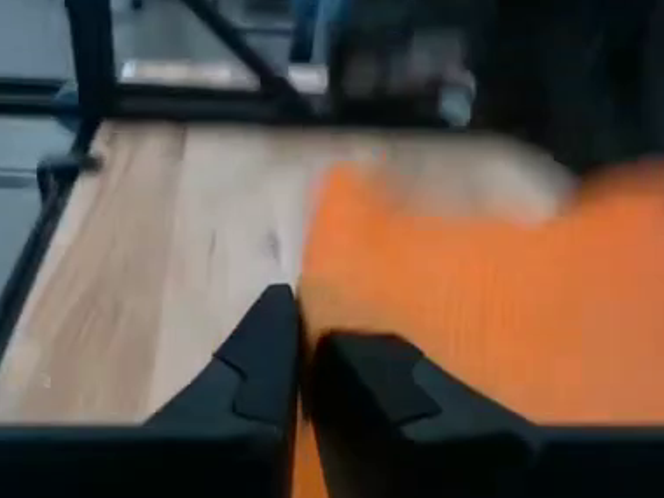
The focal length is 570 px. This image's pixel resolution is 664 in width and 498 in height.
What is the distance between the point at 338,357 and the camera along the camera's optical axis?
0.267ft

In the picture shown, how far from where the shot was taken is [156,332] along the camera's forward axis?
374 millimetres

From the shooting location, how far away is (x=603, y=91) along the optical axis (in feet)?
0.64

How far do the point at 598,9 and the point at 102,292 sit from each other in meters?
0.34

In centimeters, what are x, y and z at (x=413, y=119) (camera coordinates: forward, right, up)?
(69.1, 9.4, 15.4)

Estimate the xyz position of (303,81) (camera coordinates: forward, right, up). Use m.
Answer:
(0.738, -0.039, 0.220)

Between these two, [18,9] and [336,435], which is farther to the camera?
[18,9]

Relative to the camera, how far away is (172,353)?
0.36 metres

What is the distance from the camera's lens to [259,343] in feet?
0.26

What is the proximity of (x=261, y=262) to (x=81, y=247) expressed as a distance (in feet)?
0.47

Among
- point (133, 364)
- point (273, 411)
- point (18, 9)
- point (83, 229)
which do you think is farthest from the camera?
point (18, 9)

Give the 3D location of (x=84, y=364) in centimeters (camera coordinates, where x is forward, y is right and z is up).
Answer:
(34.3, -15.6, -7.3)

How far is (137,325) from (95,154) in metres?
0.24

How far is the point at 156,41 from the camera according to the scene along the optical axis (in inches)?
105.92

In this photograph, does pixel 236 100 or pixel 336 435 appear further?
pixel 236 100

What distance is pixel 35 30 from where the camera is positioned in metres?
2.52

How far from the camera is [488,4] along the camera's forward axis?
0.20 meters

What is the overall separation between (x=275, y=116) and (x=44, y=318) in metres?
0.35

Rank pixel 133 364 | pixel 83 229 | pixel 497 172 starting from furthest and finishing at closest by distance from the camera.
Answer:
pixel 497 172, pixel 83 229, pixel 133 364

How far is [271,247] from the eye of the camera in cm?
46.4

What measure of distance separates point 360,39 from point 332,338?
15.5 centimetres

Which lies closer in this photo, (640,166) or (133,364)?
(640,166)

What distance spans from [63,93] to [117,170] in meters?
0.14
